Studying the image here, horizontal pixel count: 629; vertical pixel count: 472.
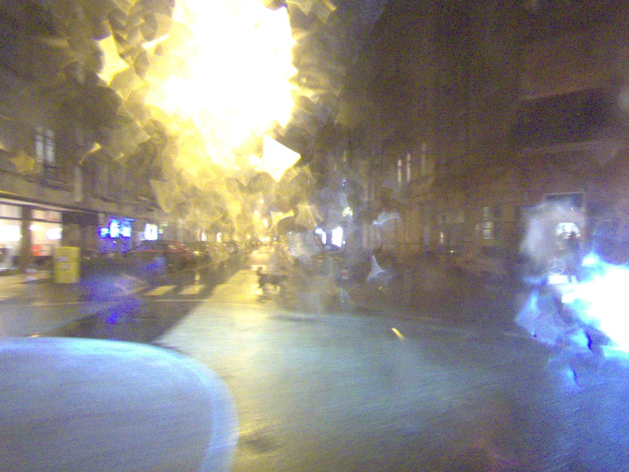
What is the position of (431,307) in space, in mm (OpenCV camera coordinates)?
(2708, 1603, 9134)

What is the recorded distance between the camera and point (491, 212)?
59.1ft

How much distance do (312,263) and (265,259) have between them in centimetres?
501

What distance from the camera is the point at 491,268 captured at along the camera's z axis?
50.4 ft

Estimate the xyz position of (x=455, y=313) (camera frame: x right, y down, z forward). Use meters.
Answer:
(3.11, 1.64, 8.66)

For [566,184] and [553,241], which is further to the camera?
[553,241]

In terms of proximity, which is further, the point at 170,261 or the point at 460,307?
the point at 170,261

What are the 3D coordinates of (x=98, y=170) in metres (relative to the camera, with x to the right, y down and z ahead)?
(-14.17, -4.14, 27.86)

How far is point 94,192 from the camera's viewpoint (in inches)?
1056

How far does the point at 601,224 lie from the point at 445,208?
344 inches

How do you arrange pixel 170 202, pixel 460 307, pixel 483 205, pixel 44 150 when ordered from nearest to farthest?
pixel 460 307 → pixel 483 205 → pixel 44 150 → pixel 170 202

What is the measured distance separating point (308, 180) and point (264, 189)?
5193 millimetres

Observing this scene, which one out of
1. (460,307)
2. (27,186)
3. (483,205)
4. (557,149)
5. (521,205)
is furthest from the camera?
(27,186)

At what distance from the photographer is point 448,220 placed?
1972cm

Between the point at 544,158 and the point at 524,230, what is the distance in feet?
11.2

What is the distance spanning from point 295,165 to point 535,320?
1477 inches

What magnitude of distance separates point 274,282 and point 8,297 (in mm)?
7022

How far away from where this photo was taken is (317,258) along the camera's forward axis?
1879cm

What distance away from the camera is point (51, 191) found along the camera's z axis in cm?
2195

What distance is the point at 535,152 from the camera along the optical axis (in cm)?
1364

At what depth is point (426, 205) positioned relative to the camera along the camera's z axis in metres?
23.3

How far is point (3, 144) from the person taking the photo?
18921mm
